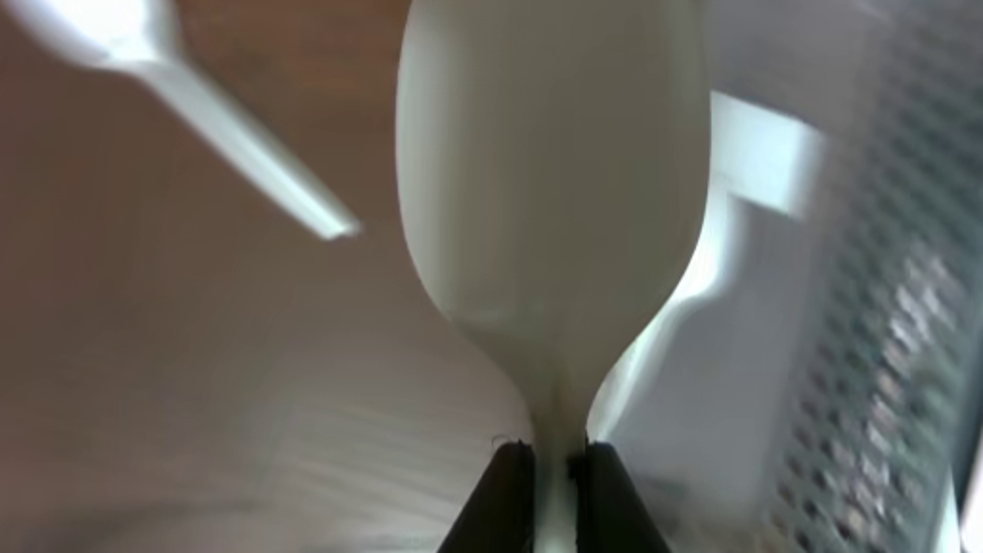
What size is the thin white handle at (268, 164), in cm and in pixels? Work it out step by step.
Physical span ≈ 10.7 cm
Edges: (154, 63), (347, 234)
Span in pixels = √((347 − 154)² + (234 − 63)²) = 258 px
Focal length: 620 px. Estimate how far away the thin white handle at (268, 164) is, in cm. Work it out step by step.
Distance from the camera = focal length × physical span / span in pixels = 620 × 10.7 / 258 = 25.7 cm
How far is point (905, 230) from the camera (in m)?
0.260
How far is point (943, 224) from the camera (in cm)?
30.2
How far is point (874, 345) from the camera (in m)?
0.262
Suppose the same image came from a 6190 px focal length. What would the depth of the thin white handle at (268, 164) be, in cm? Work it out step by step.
Distance from the camera = focal length × physical span / span in pixels = 6190 × 10.7 / 258 = 256.7 cm
